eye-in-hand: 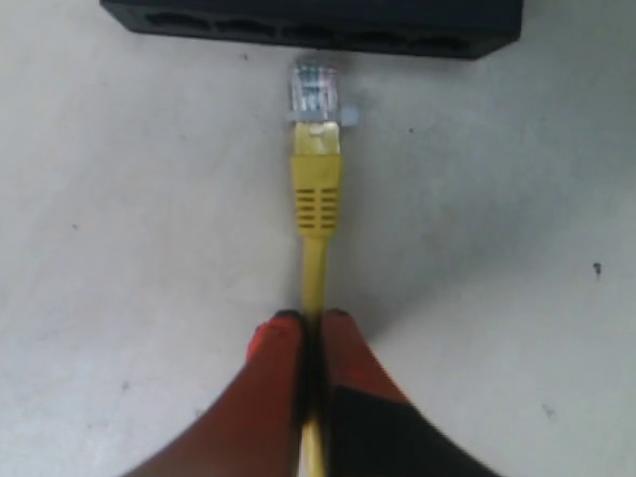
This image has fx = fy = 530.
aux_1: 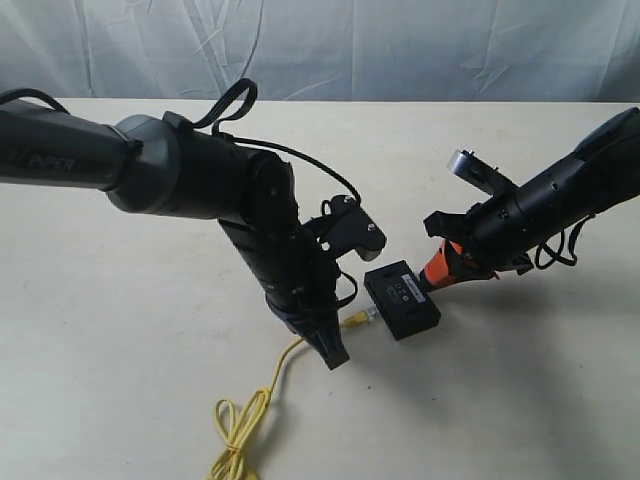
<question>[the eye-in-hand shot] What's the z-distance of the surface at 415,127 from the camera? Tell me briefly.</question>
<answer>13.4cm or so.</answer>
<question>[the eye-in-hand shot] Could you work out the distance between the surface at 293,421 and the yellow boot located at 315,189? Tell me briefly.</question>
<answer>Roughly 5.4cm.</answer>
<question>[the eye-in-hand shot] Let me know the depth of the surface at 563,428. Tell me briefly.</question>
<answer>About 14.7cm from the camera.</answer>
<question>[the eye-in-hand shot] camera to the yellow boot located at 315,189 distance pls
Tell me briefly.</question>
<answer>About 11.8cm from the camera.</answer>
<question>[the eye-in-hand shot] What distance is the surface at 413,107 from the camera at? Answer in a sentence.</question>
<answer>That's 13.4cm.</answer>
